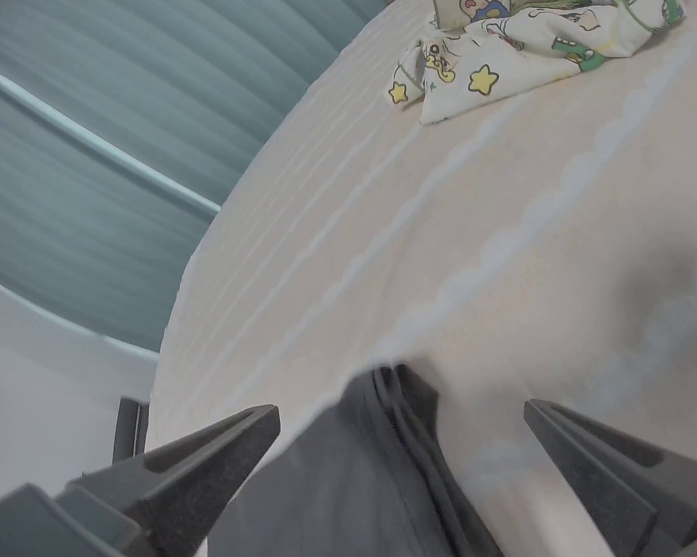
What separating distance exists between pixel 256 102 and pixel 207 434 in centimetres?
150.1

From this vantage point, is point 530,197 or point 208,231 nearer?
point 530,197

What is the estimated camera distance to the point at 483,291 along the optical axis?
0.377ft

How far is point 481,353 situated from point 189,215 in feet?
5.73

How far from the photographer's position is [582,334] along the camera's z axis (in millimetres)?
76

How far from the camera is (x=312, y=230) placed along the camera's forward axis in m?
0.28

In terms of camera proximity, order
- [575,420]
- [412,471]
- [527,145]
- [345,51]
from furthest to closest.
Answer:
[345,51]
[527,145]
[412,471]
[575,420]

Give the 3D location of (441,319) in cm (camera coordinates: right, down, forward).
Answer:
(4.6, 2.0, 12.7)

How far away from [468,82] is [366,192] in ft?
0.40

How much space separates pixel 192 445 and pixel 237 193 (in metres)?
1.00

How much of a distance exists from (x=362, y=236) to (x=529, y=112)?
0.15m

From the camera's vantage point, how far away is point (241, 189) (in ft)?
2.98

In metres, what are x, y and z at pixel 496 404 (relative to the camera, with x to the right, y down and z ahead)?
(0.058, 0.052, 0.092)

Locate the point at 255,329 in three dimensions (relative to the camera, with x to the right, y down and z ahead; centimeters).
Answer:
(-10.5, 5.7, 29.8)

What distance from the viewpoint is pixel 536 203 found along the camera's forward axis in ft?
0.35

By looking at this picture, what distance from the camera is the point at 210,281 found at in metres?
0.62

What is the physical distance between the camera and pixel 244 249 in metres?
0.48

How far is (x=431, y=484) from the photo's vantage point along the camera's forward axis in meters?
0.09

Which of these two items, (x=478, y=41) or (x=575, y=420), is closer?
(x=575, y=420)

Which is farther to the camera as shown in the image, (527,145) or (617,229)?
(527,145)

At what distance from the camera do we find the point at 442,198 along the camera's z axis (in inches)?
6.22

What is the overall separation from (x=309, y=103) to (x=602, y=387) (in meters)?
0.87

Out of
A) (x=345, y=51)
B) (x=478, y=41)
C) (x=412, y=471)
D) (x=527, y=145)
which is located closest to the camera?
(x=412, y=471)
